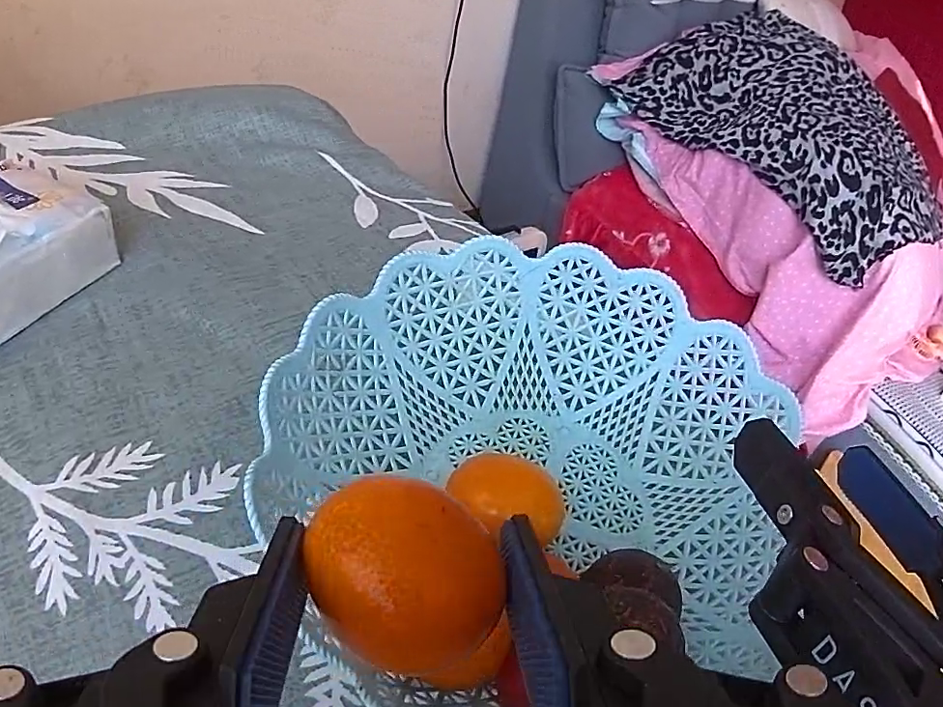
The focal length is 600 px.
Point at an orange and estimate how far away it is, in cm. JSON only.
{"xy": [407, 578], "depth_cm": 9.9}
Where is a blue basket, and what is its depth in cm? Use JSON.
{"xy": [579, 364], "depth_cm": 27.1}
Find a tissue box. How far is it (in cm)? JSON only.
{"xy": [63, 250], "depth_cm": 26.9}
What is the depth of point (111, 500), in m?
0.216
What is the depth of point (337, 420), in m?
0.232
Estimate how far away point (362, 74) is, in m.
1.242
